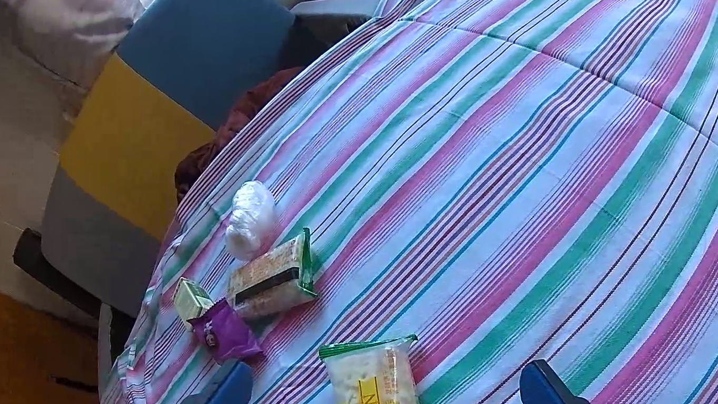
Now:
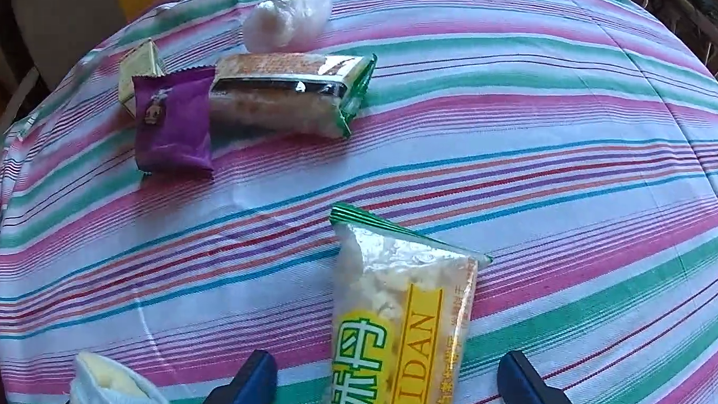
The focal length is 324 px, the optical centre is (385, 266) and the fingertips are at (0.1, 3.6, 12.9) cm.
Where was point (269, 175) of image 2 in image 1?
[291, 341]
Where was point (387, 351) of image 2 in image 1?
out of view
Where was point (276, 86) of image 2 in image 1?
[264, 288]
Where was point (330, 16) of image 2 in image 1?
[274, 200]
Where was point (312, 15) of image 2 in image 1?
[259, 215]
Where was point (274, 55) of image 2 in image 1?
[255, 261]
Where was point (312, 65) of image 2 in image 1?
[275, 261]
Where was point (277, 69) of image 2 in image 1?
[260, 273]
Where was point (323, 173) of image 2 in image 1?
[316, 326]
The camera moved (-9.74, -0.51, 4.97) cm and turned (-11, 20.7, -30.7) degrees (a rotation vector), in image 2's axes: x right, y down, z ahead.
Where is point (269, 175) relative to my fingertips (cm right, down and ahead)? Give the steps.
Match in image 1: (291, 341)
Lens distortion: small
Without the rotation = (291, 341) rotated by (11, -20.7, 30.7) degrees = (135, 184)
Parallax in x = 135 − 269 = -134 px
Pixels from centre = 135 − 385 = -250 px
Depth = (focal length × move right − pixels from centre × move ahead) / parallax = (324 × (-9.74) − (-250) × 4.97) / (-134) = (-3155.76 − (-1242.5)) / (-134) = -1913.26 / (-134) = 14.3 cm
Right of the camera ≈ -5.5 cm
Down from the camera ≈ -4.3 cm
From the fingertips = (right, down, depth) − fingertips = (-5.5, -4.3, 14.3) − (0.1, 3.6, 12.9) = (-5.6, -7.9, 1.4) cm
Would closing now pinch that exact spot? no
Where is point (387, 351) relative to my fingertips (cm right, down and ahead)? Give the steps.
Match in image 1: out of view, so can't triangulate
Depth ≈ 9.1 cm
Right of the camera = (x − centre x) × depth / focal length = (387 − 385) × 9.1 / 324 = 0.1 cm
Down from the camera = (y − centre y) × depth / focal length = (351 − 266) × 9.1 / 324 = 2.4 cm
From the fingertips = (right, down, depth) − fingertips = (0.1, 2.4, 9.1) − (0.1, 3.6, 12.9) = (0.0, -1.2, -3.8) cm
Would closing now pinch that exact spot? no
